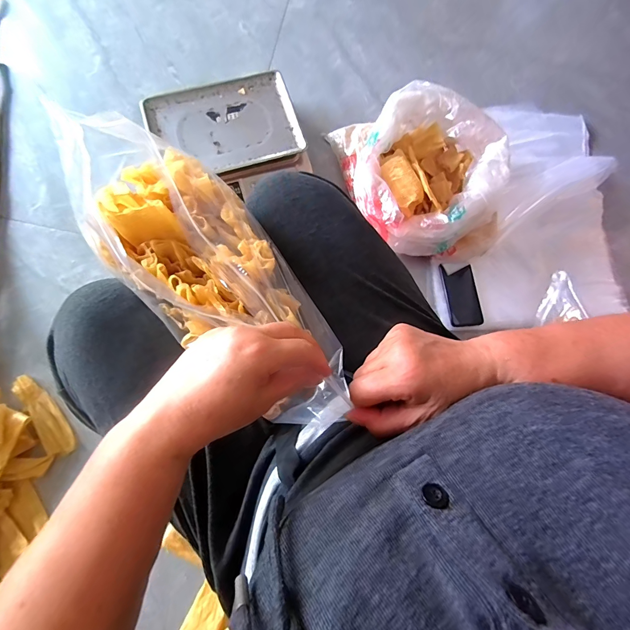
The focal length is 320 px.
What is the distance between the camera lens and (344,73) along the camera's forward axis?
91.7cm

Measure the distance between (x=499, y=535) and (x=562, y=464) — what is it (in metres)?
0.049

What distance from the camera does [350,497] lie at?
0.601ft

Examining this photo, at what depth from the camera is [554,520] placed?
5.88 inches

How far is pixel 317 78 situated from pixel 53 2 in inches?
31.86

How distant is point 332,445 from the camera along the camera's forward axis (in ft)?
0.958

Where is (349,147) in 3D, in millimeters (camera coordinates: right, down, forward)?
(86, -412, 795)

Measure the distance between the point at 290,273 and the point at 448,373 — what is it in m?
0.201

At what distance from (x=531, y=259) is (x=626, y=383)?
2.174 feet

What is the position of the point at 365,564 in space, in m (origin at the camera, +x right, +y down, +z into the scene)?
(0.024, 0.118, 0.152)

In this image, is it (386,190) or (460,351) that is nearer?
(460,351)

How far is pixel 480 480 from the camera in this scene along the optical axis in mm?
169

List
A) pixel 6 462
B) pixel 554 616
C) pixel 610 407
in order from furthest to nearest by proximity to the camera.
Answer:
pixel 6 462 > pixel 610 407 > pixel 554 616

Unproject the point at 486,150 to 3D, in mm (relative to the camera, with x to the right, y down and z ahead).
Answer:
(389, -372, 731)

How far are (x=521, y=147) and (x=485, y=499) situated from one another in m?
1.057

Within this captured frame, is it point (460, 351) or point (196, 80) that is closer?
point (460, 351)

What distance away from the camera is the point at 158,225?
0.369m

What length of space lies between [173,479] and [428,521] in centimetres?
15.1

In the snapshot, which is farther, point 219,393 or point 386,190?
point 386,190

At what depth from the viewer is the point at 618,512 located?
14.0 centimetres

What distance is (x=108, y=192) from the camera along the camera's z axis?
1.166 ft

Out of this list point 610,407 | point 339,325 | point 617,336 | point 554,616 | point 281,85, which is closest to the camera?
point 554,616

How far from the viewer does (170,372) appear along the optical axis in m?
0.238
